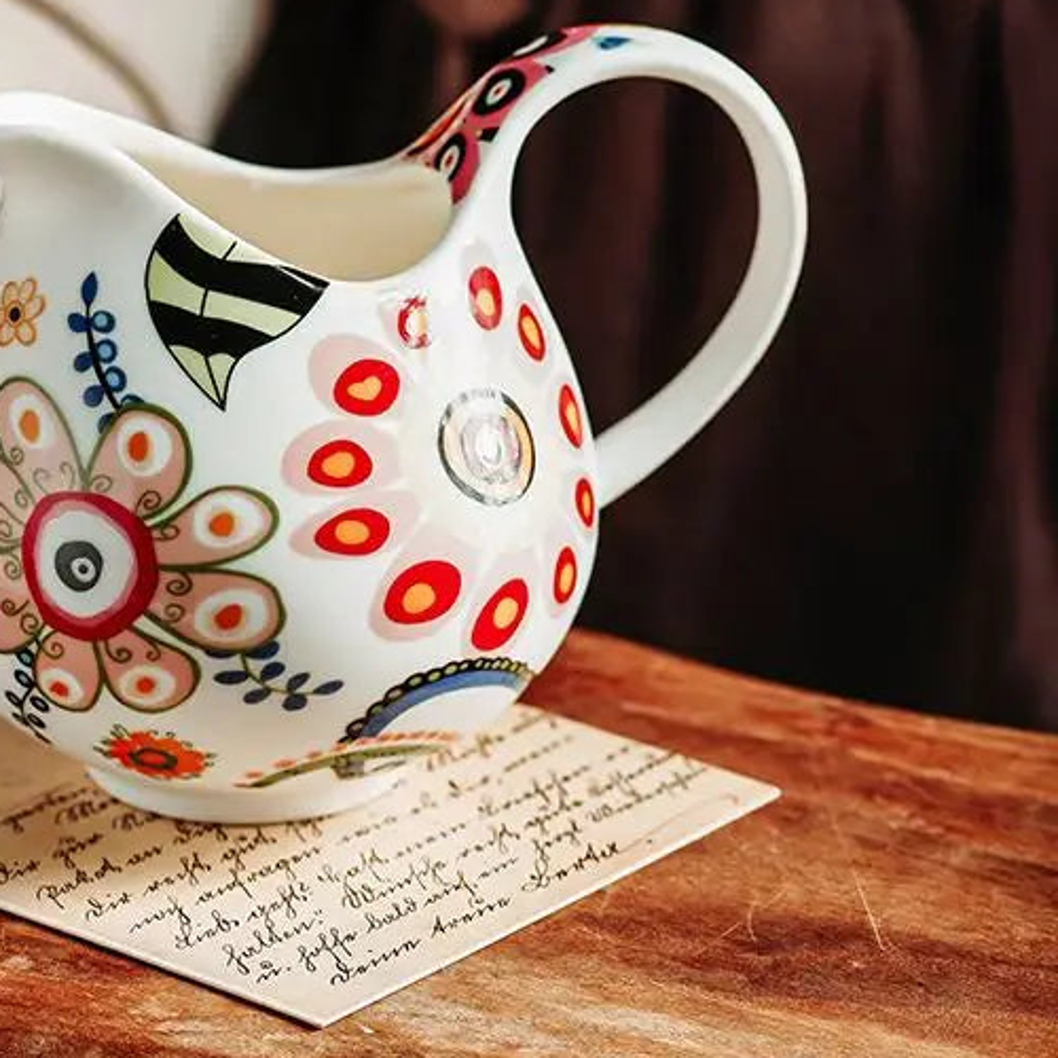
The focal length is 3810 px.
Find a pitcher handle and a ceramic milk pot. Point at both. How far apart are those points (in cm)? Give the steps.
Pitcher handle: pixel (771, 233), depth ~ 48.1 cm
Ceramic milk pot: pixel (282, 439), depth ~ 44.1 cm
Gap across the image ~ 6.7 cm
Depth gap = 48.1 - 44.1 = 4.0 cm
Straight-line distance = sqrt(gap across the image**2 + depth gap**2) = sqrt(6.7**2 + 4.0**2) = 7.8 cm
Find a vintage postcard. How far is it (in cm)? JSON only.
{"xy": [119, 868], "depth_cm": 46.8}
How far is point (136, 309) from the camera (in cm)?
44.5
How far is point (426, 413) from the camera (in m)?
0.446
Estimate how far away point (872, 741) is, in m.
0.509
